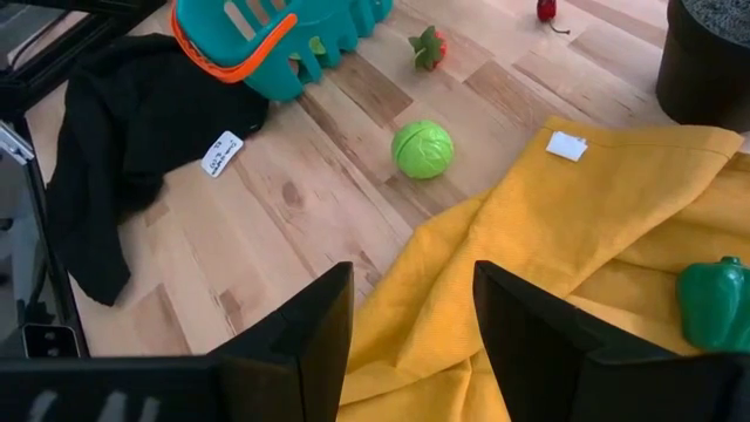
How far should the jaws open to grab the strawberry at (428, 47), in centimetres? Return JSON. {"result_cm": 3.0}
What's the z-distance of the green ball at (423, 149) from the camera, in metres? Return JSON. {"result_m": 0.309}
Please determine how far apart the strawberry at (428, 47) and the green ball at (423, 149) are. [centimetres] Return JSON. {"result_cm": 12.1}
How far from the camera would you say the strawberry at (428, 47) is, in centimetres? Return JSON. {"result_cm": 36.3}
